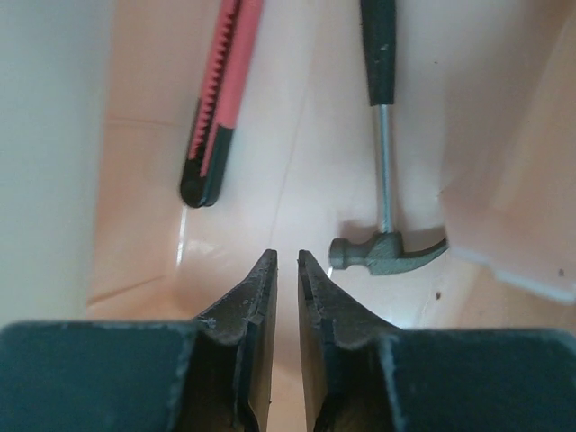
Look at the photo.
Taking depth into account, pixel x=425, y=112 and pixel x=283, y=352 are 17 centimeters apart.
Comparing how far pixel x=283, y=352 and pixel x=466, y=271 are from the camera, the nearer is pixel x=466, y=271.
The estimated depth of pixel x=278, y=294 from the camera is 23 centimeters.
The distance from the camera to pixel x=238, y=373 is 5 centimeters.
Checking pixel x=257, y=101 against pixel x=555, y=84, the farther from the camera turns out to be pixel x=257, y=101.
